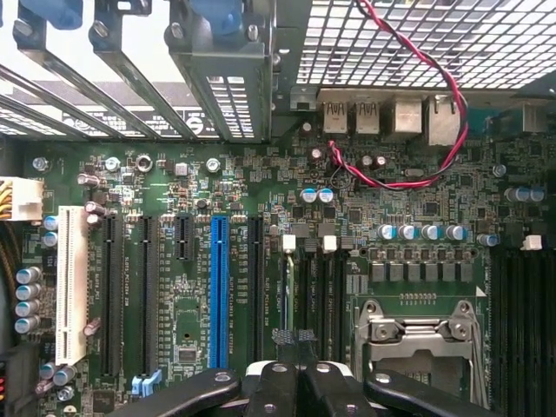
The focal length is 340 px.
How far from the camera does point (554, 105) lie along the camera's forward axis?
186 millimetres

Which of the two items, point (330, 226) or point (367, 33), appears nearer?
point (367, 33)

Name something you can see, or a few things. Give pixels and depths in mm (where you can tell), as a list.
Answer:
- empty CPU socket [417,334]: 197 mm
- red-and-black cable [452,83]

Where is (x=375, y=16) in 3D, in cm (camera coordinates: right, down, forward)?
(2.7, -5.4, 9.4)

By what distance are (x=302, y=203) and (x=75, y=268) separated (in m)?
0.134

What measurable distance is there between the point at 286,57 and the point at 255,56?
48mm

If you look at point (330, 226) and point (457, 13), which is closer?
point (457, 13)

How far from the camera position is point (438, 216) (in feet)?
0.677

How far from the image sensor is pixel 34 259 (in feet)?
0.653

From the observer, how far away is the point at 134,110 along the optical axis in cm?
15.2

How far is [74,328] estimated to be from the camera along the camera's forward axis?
7.39 inches

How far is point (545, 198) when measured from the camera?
209 millimetres

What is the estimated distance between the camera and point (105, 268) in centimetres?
19.2

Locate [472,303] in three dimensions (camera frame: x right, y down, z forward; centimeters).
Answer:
(11.8, 5.5, 20.6)

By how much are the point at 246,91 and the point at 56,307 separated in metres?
0.159

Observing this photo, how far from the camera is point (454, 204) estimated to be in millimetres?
207

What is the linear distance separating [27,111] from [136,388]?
0.149m

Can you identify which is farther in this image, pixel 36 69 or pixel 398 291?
pixel 398 291
